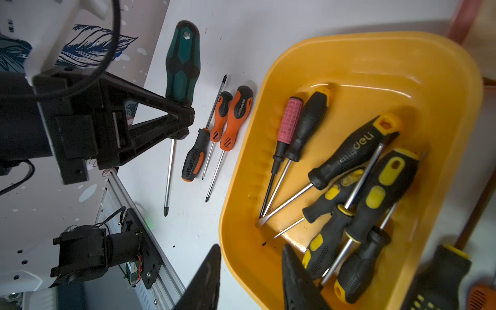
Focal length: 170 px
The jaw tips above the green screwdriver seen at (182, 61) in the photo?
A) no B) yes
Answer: A
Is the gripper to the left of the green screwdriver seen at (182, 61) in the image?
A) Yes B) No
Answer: B
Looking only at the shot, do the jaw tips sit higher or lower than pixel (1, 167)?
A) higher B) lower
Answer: B
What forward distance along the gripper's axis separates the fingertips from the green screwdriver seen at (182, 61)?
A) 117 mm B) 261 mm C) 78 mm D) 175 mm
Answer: A
